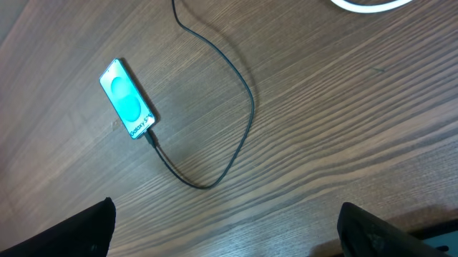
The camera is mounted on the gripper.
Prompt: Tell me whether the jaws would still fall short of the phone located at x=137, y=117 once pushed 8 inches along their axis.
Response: Yes

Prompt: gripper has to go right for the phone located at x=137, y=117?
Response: No

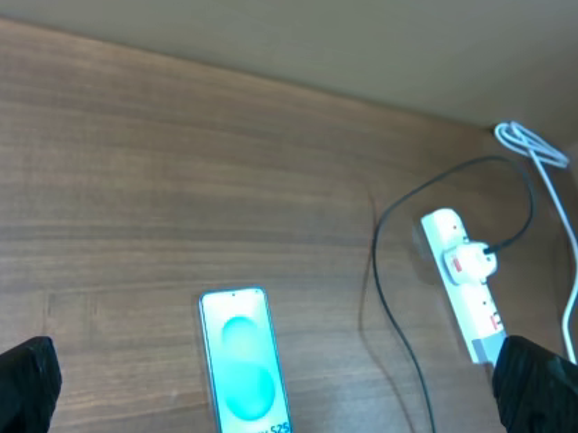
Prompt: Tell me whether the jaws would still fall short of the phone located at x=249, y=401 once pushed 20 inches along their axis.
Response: No

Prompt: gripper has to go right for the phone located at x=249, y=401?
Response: No

